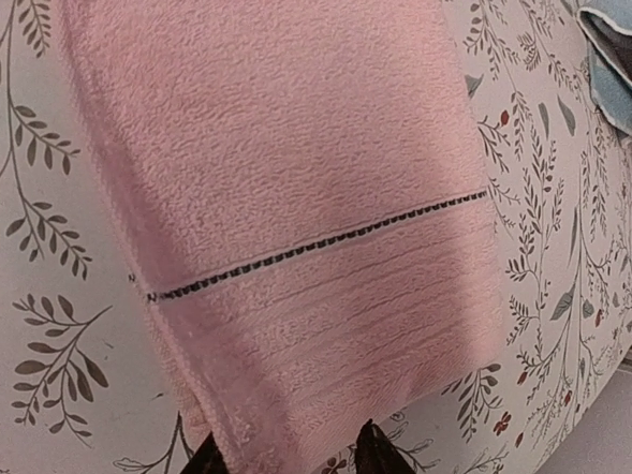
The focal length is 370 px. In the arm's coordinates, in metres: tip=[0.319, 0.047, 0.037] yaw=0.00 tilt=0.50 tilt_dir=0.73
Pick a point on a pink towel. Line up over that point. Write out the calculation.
Pink towel: pixel (287, 150)
Spot straight below the gripper: (263, 398)
Gap right in the image ≈ 0.011 m
Gap up in the image ≈ 0.082 m
Image right, in the arm's axes = (cos(yaw), sin(yaw)) = (cos(0.00), sin(0.00)) = (1.000, 0.000)
Image up, in the arm's axes = (-sin(yaw), cos(yaw)) = (0.000, 1.000)
Move = gap right × image right + gap up × image up = 0.011 × (1.000, 0.000) + 0.082 × (0.000, 1.000) = (0.011, 0.082) m
Goal = tip + move = (0.319, 0.047) + (0.011, 0.082) = (0.330, 0.129) m
Length of the move = √(0.011² + 0.082²) = 0.083 m
Lined up already (within 0.02 m)? 0.083 ≥ 0.02, so no
